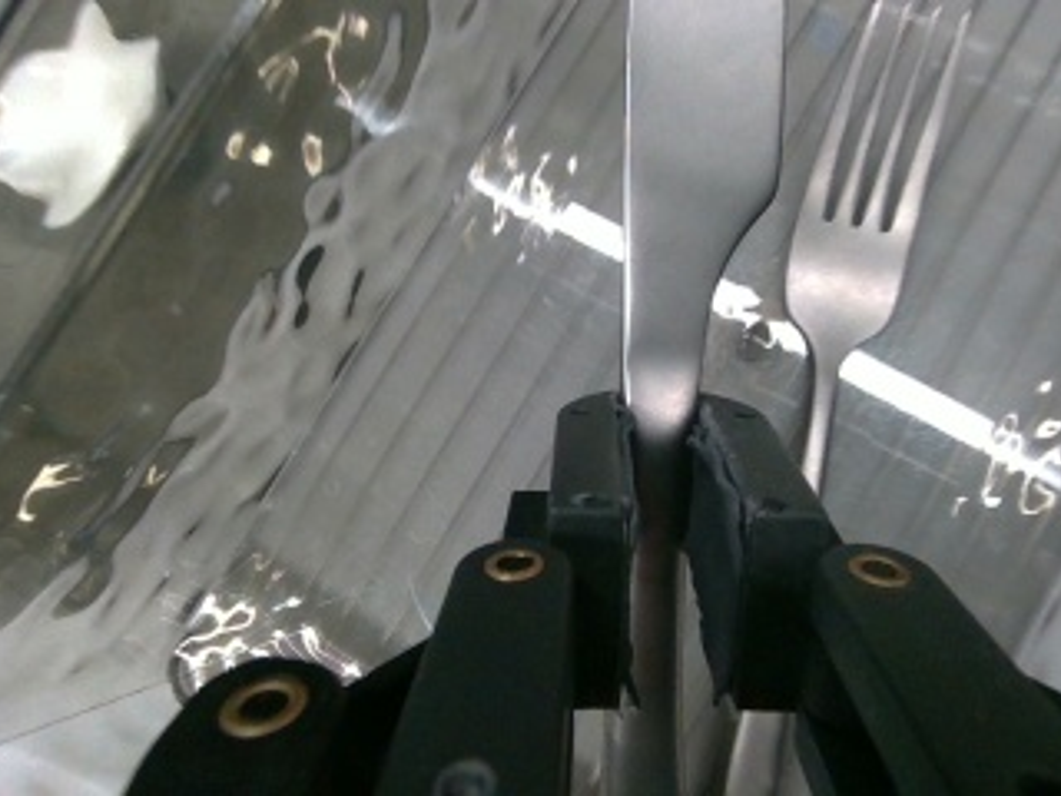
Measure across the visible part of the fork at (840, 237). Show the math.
Actual size: about 2.3 cm
Edge pixels: (796, 226), (908, 256)
Size in the image = sqrt((908 - 796)^2 + (256 - 226)^2) = 116 px
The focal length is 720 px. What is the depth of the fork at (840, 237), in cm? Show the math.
Distance from the camera = focal length * actual size / size in the image = 720 * 2.3 / 116 = 14.3 cm
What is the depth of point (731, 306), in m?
0.15
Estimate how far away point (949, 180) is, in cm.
15.0
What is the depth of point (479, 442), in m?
0.15
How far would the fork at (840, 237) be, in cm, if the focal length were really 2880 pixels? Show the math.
Distance from the camera = focal length * actual size / size in the image = 2880 * 2.3 / 116 = 57.1 cm
